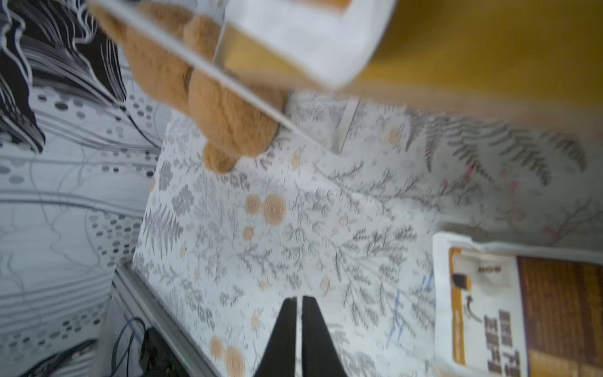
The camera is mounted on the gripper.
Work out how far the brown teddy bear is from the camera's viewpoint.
23.0 centimeters
